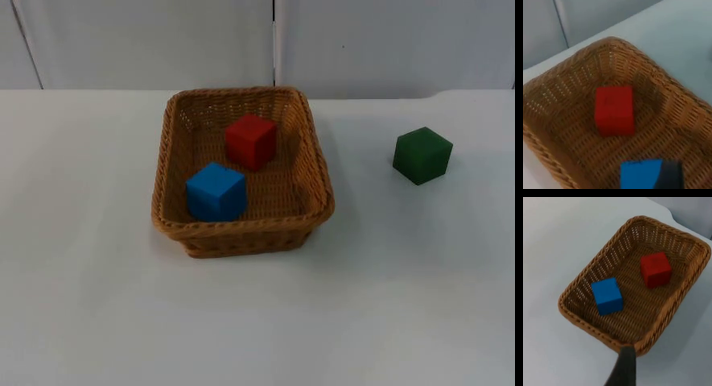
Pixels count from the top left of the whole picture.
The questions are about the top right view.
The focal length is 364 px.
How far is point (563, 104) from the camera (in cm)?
52.5
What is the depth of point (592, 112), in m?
0.523
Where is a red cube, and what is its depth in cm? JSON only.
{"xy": [614, 109], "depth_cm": 46.6}
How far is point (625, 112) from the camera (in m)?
0.463
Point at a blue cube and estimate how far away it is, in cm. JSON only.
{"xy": [635, 186], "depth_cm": 40.4}
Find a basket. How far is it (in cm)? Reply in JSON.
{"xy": [705, 104], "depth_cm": 46.8}
